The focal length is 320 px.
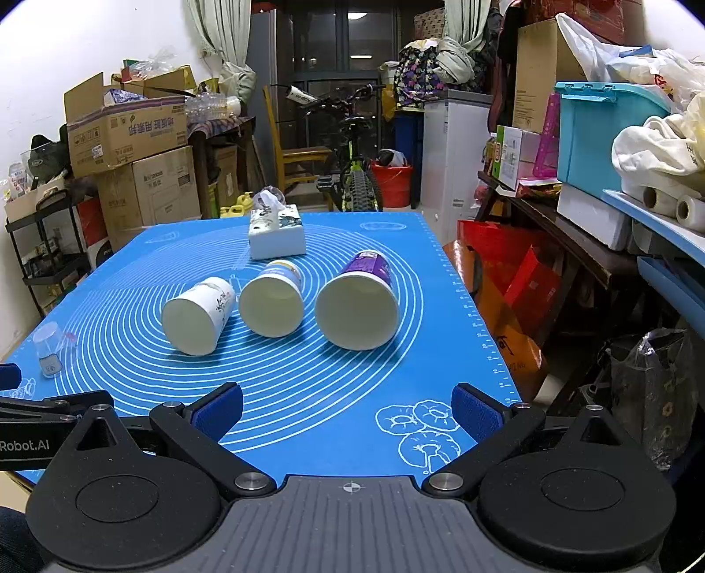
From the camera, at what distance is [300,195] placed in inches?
96.45

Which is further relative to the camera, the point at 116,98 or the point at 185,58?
the point at 185,58

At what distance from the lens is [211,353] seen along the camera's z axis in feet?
1.06

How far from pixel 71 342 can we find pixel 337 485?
17.13 inches

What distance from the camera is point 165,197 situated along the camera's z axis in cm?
110.0

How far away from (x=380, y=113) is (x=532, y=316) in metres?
2.20

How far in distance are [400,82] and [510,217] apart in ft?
4.23

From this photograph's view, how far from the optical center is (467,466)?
62 mm

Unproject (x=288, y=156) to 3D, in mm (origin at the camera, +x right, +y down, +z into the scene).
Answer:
(-409, -1027, 2025)

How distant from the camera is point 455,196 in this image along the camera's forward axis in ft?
4.81

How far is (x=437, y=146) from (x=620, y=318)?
4.257ft

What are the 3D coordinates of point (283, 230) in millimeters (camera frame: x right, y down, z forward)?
(-102, -122, 492)

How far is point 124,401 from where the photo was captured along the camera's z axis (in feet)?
0.85

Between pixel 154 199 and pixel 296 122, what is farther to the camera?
pixel 296 122

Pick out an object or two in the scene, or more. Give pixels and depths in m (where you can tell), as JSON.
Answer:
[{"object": "tissue box", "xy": [276, 236], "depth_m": 0.494}, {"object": "white patterned cup", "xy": [198, 315], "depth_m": 0.296}, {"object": "small clear plastic cup", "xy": [50, 348]}, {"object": "purple cup", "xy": [358, 302], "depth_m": 0.302}, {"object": "white-and-blue cup", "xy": [272, 299], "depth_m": 0.325}]

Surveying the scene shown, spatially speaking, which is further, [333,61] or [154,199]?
[333,61]

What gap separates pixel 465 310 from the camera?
1.257 ft

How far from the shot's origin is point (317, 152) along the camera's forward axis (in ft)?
6.72
